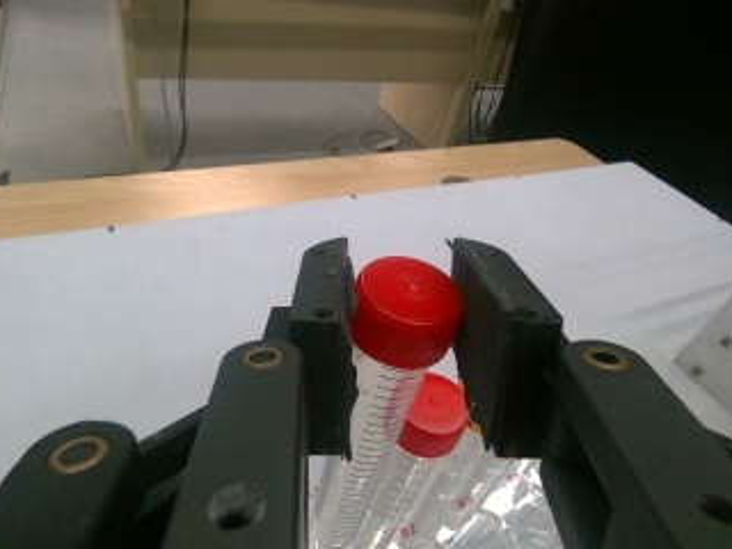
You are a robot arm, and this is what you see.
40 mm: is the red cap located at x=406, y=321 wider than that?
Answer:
no
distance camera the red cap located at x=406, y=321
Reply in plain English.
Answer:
About 95 mm from the camera.
